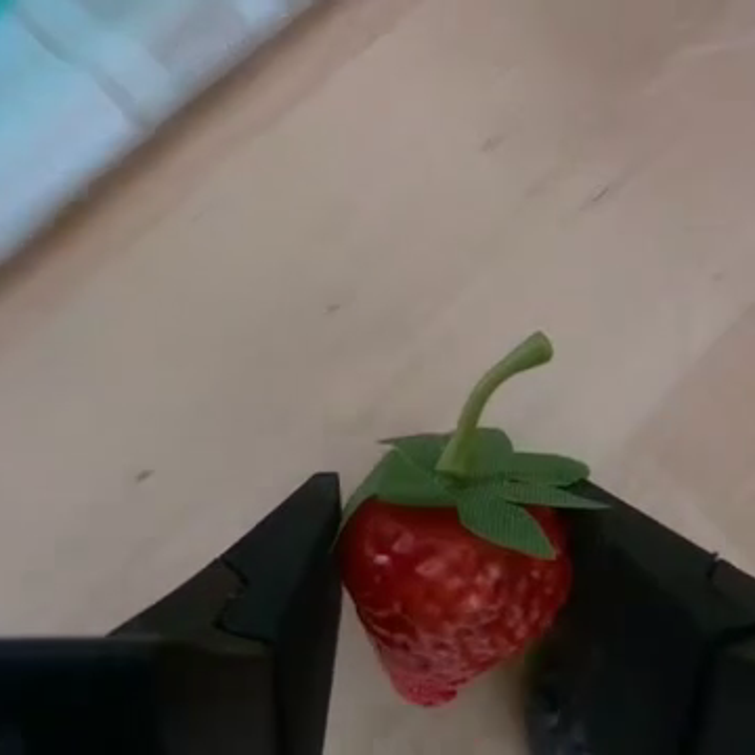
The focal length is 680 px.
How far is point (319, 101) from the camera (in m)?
0.139
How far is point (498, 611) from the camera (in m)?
0.083
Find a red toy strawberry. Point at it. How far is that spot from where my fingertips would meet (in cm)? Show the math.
Where the fingertips would meet: at (425, 503), depth ~ 11.0 cm
Red toy strawberry: at (451, 542), depth ~ 8.5 cm
Forward = object depth - fingertip depth = 8.5 - 11.0 = -2.5 cm
Right of the fingertips ~ 0.1 cm
Down from the fingertips ~ 0.1 cm
Straight-line distance = sqrt(forward**2 + right**2 + down**2) = sqrt((-2.5)**2 + 0.1**2 + 0.1**2) = 2.5 cm
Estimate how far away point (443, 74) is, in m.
0.141
